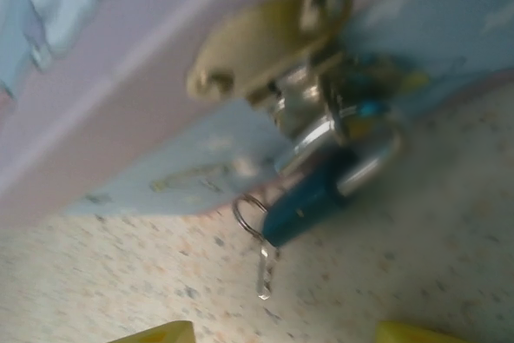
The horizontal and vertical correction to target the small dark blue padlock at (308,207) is 0.6 cm to the right and 3.7 cm up.
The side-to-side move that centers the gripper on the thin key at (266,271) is 0.6 cm to the left.
